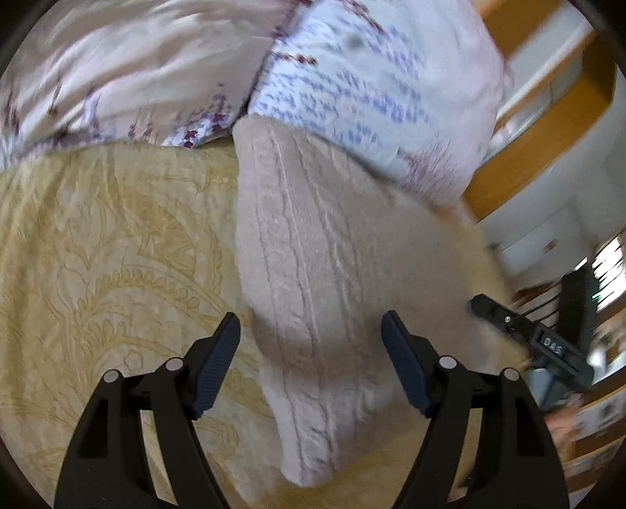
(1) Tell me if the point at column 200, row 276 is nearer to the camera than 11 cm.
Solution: no
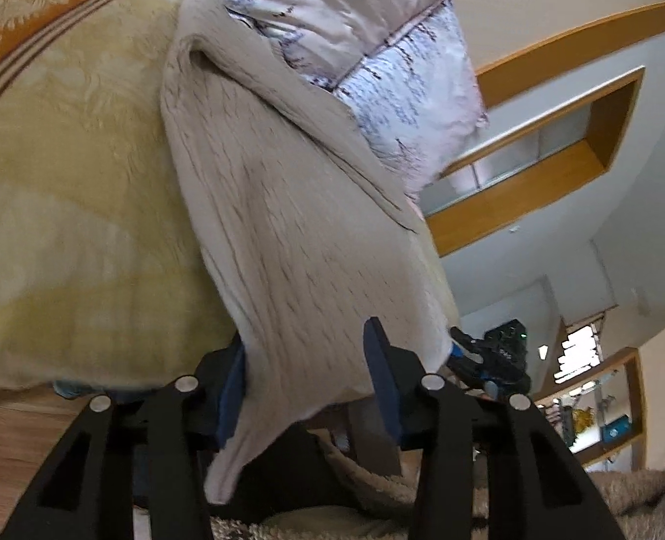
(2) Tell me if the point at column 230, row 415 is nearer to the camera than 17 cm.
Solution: yes
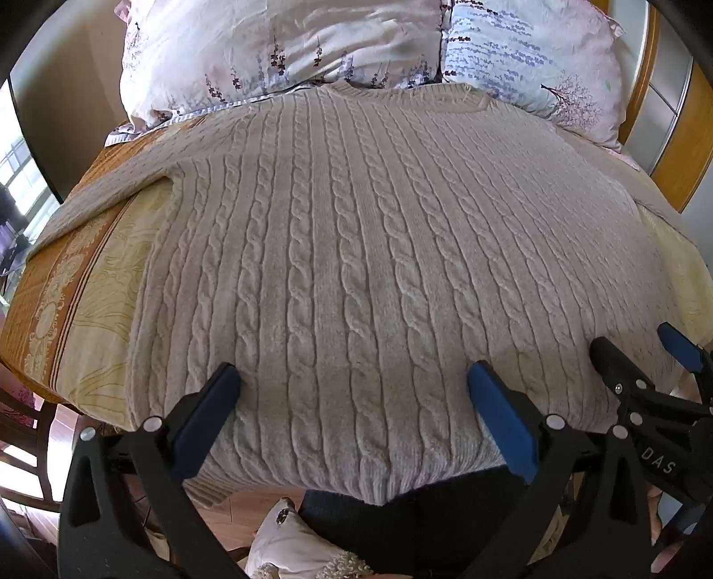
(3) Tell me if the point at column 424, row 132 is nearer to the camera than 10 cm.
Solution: no
